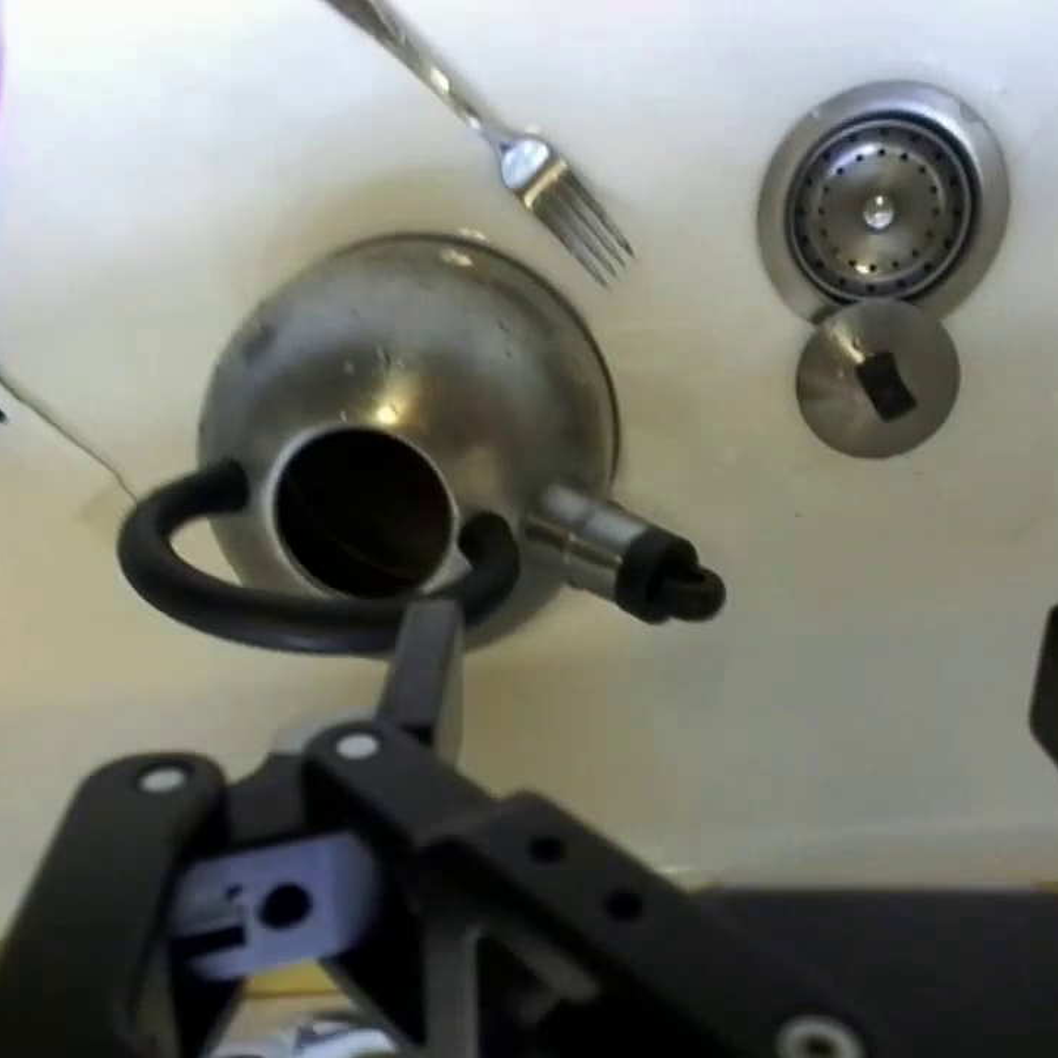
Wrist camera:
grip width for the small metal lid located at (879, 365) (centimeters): 7.3
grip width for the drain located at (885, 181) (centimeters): 10.9
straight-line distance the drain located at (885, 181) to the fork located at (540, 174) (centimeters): 15.6
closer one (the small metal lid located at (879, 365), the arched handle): arched handle
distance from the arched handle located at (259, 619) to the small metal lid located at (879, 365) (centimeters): 29.4
